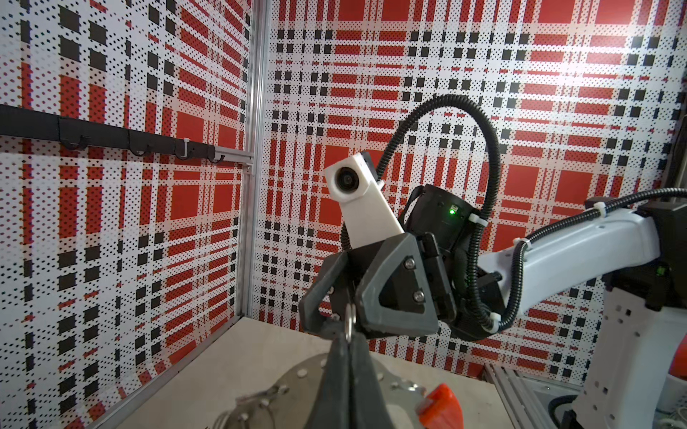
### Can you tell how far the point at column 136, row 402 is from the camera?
About 45.7 cm

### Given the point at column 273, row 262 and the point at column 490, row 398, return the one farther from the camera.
The point at column 273, row 262

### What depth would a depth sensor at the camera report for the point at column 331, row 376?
About 7.2 cm

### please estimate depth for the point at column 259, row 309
About 79.2 cm

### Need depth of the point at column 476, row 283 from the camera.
About 24.6 cm

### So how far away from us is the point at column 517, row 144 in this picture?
About 59.3 cm

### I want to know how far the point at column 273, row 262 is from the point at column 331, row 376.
About 73.7 cm

